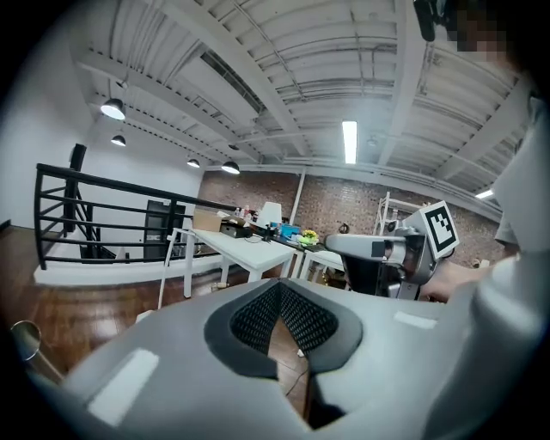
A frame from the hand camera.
The 3D distance between the spot at [208, 206] and the spot at [176, 121] comes to 3.7m.
The distance from the camera to the spot at [252, 256] is 0.7m.
Seen from the camera, the spot at [365, 115] lies at a depth of 1.6m.
The spot at [208, 206] is at a depth of 1.6m.
Of the two, the spot at [185, 134] and the spot at [176, 121], the farther is the spot at [185, 134].
Along the camera's viewing axis, the spot at [303, 201] is 3.7m out.
